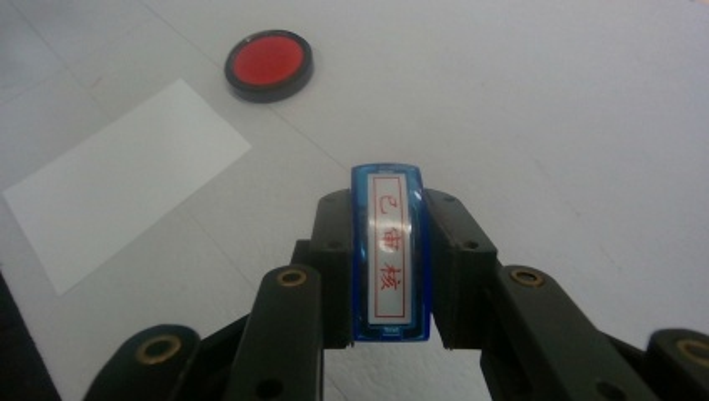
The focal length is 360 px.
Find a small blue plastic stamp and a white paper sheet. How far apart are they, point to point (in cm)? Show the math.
Small blue plastic stamp: at (390, 214), depth ~ 8.8 cm
White paper sheet: at (104, 191), depth ~ 25.0 cm
Gap in the image plane ~ 18.2 cm
Depth gap = 25.0 - 8.8 = 16.2 cm
Distance = sqrt(gap in the image plane**2 + depth gap**2) = sqrt(18.2**2 + 16.2**2) = 24.4 cm
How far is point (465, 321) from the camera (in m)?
0.08
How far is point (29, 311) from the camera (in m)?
0.21
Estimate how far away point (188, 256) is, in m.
0.22
